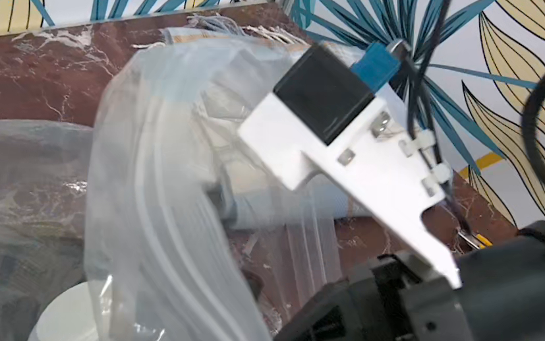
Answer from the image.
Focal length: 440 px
Which one is closer up, the spot at (457, 16) or the spot at (325, 34)?
[1] the spot at (457, 16) [2] the spot at (325, 34)
1
Could you estimate how far the spot at (486, 328) is from the camera?
[1] 7 centimetres [2] 14 centimetres
2
How far away does the spot at (469, 29) sit from the point where this was shot?
[1] 65 centimetres [2] 137 centimetres [3] 94 centimetres
1
Looking at this photo, what's the depth of the spot at (426, 23)?
[1] 145 centimetres [2] 645 centimetres [3] 305 centimetres [4] 69 centimetres
4
Which is closest to the camera between the spot at (526, 314) and the spot at (298, 20)?
[1] the spot at (526, 314) [2] the spot at (298, 20)
1
What's the spatial distance between the spot at (426, 23) and the spot at (469, 29)?
[1] 6 centimetres [2] 14 centimetres
1
Can you estimate how far the spot at (298, 20) is from the spot at (486, 328)?
[1] 114 centimetres [2] 51 centimetres [3] 76 centimetres
3
